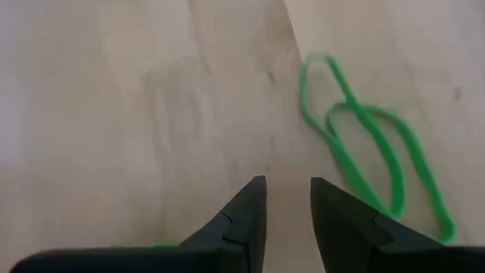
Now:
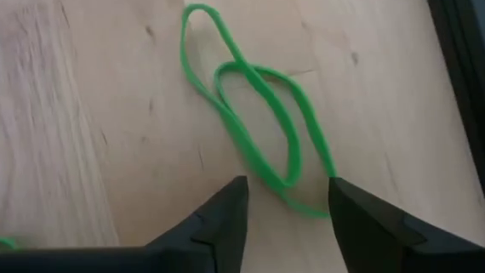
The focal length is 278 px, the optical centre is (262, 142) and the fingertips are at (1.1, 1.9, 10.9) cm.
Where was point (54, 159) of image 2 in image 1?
[197, 181]
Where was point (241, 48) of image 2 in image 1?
[351, 89]
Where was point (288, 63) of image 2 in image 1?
[394, 99]
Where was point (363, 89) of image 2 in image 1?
[466, 123]
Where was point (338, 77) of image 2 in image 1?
[441, 112]
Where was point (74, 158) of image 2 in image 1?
[212, 181]
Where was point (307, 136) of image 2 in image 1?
[413, 172]
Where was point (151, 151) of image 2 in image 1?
[272, 177]
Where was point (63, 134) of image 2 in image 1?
[204, 162]
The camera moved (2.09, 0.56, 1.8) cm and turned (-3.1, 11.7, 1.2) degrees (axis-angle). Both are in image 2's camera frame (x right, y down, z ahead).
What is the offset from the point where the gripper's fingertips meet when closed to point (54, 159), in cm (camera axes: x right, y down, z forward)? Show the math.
Same point in image 1: (197, 181)
Lens distortion: small
Without the rotation = (197, 181) rotated by (3.1, -11.7, -1.2) degrees = (135, 170)
Shift in x = 135 - 54 = 81 px
Pixels from centre = 135 - 262 = -127 px
Depth = (focal length · move right - pixels from centre · move ahead) / shift = (278 · 2.09 - (-127) · 1.8) / 81 = (581.02 - (-228.6)) / 81 = 809.62 / 81 = 10.0 cm
Right of the camera = (x - centre x) · depth / focal length = (54 - 262) · 10.0 / 278 = -7.5 cm
Down from the camera = (y - centre y) · depth / focal length = (159 - 142) · 10.0 / 278 = 0.6 cm
Offset = (right, down, depth) - fingertips = (-7.5, 0.6, 10.0) - (1.1, 1.9, 10.9) = (-8.6, -1.3, -0.9) cm
If I closed now, would that point be between the fingertips? no
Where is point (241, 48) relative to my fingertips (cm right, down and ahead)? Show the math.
Same point in image 1: (351, 89)
Lens distortion: small
Without the rotation = (351, 89) rotated by (3.1, -11.7, -1.2) degrees = (291, 75)
Shift in x = 291 - 241 = 50 px
Pixels from centre = 291 - 262 = 29 px
Depth = (focal length · move right - pixels from centre · move ahead) / shift = (278 · 2.09 - 29 · 1.8) / 50 = (581.02 - 52.2) / 50 = 528.82 / 50 = 10.6 cm
Right of the camera = (x - centre x) · depth / focal length = (241 - 262) · 10.6 / 278 = -0.8 cm
Down from the camera = (y - centre y) · depth / focal length = (48 - 142) · 10.6 / 278 = -3.6 cm
Offset = (right, down, depth) - fingertips = (-0.8, -3.6, 10.6) - (1.1, 1.9, 10.9) = (-1.9, -5.5, -0.3) cm
If I closed now, would that point be between the fingertips? no
